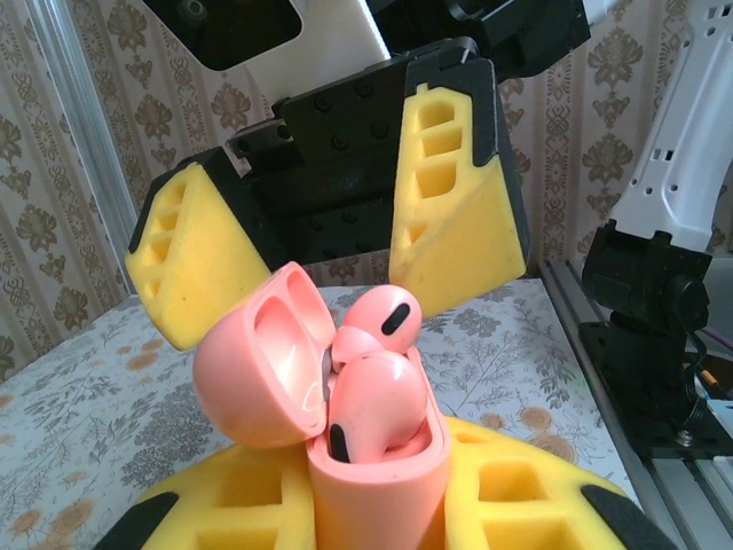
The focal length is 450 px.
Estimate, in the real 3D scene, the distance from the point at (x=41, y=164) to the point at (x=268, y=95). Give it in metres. My estimate is 0.708 m.
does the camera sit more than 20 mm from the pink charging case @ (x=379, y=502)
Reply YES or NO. YES
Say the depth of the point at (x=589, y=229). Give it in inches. I'd estimate 27.1 in.
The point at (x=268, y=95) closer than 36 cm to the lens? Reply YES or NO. YES
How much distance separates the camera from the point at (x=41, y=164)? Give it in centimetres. The point at (x=41, y=164) sits about 68.4 cm away.
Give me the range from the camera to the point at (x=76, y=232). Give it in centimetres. It's about 73.9 cm away.
